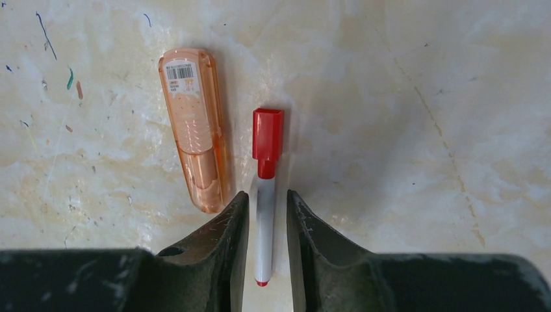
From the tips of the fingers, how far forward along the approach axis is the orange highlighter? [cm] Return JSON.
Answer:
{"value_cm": 1.9}
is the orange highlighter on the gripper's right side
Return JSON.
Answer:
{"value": false}
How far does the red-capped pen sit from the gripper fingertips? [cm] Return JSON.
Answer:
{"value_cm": 1.8}
